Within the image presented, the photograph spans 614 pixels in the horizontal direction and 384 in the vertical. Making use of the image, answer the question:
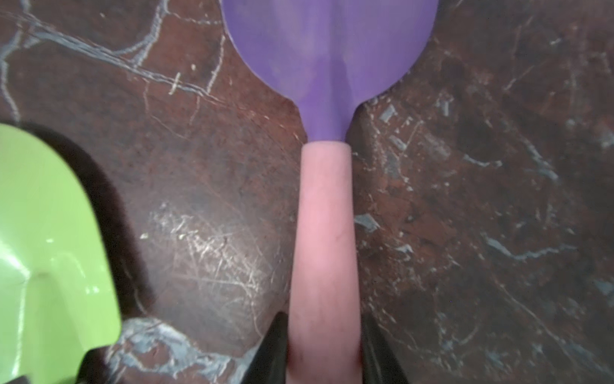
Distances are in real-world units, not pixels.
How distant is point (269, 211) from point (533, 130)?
0.375 feet

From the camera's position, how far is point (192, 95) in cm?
10.9

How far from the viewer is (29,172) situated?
108mm

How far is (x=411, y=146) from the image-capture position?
103 millimetres

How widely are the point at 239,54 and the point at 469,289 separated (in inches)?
5.20

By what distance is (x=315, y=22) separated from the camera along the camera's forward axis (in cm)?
9.2

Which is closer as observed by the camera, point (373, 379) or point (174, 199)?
point (373, 379)

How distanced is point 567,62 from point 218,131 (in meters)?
0.147

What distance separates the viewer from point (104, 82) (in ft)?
0.365

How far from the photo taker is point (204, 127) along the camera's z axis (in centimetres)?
10.9

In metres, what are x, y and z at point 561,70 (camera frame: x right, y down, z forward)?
(0.105, -0.047, 0.097)

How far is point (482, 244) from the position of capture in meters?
0.102

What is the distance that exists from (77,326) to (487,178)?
176mm

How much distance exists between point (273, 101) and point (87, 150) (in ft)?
0.267

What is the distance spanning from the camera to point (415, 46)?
94 millimetres

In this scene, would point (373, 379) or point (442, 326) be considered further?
point (442, 326)

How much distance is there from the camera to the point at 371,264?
106 millimetres

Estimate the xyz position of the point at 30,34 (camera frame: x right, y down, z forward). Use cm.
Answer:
(-11.7, -6.3, 11.3)

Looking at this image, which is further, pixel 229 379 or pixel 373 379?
pixel 229 379

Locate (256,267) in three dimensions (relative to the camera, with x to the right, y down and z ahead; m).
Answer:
(-0.021, 0.029, 0.110)

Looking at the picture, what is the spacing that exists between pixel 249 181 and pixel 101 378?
0.100 m
